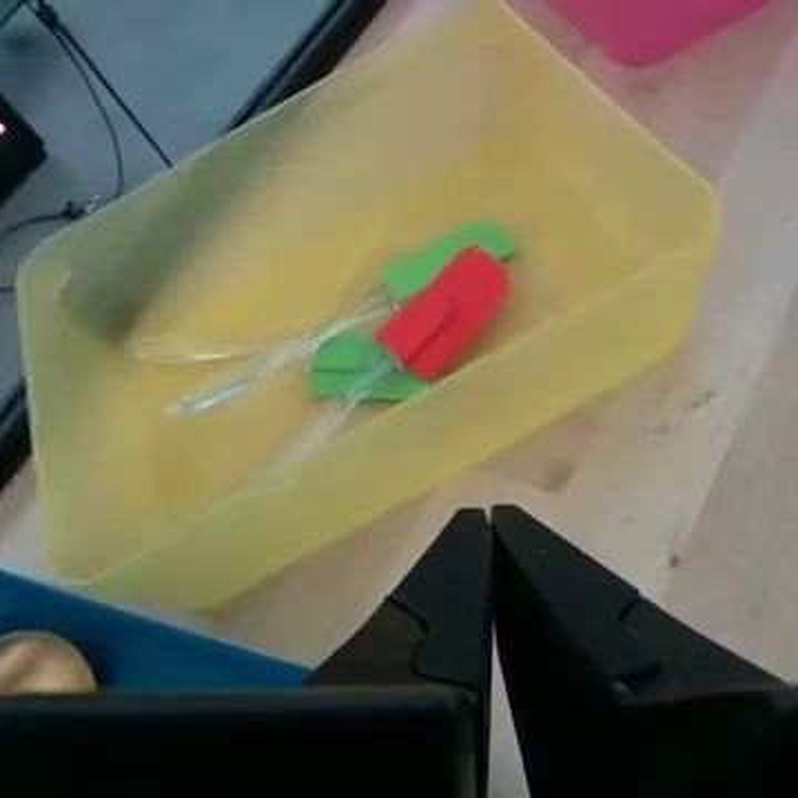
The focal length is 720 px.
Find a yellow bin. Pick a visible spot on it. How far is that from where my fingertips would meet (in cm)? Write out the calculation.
Where the fingertips would meet: at (480, 532), depth: about 11.0 cm
Yellow bin: at (630, 333), depth: about 25.5 cm
Forward = object depth - fingertip depth = 25.5 - 11.0 = 14.5 cm
Right of the fingertips: about 6.7 cm
Down from the fingertips: about -4.5 cm
Distance = sqrt(forward^2 + right^2 + down^2) = sqrt(14.5^2 + 6.7^2 + (-4.5)^2) = 16.6 cm
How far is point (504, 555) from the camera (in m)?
0.088
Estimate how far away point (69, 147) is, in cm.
233.6
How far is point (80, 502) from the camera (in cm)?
26.9
